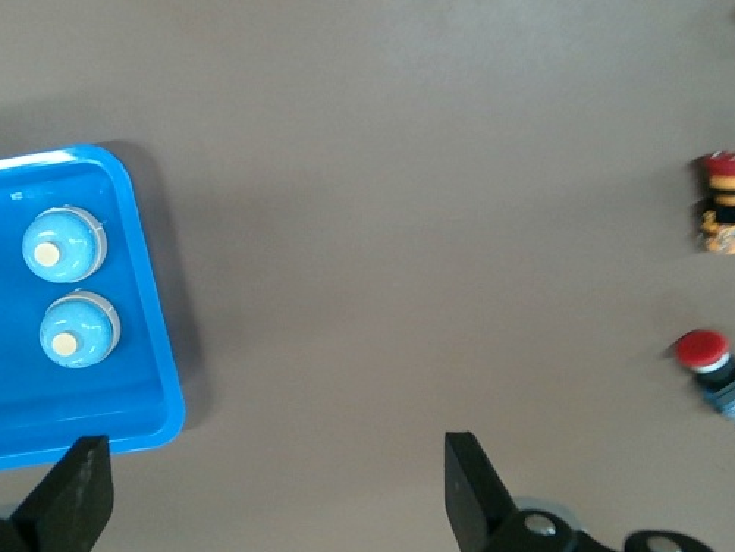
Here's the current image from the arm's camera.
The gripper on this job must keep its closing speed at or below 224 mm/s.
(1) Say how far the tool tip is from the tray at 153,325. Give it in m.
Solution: ~0.32 meters
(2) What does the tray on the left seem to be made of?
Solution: Smooth, shiny plastic
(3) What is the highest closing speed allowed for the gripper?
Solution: The highest closing speed allowed is 224 mm/s.
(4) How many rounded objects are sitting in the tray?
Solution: There are two rounded objects in the tray.
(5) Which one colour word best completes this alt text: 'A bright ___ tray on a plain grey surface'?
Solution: Blue
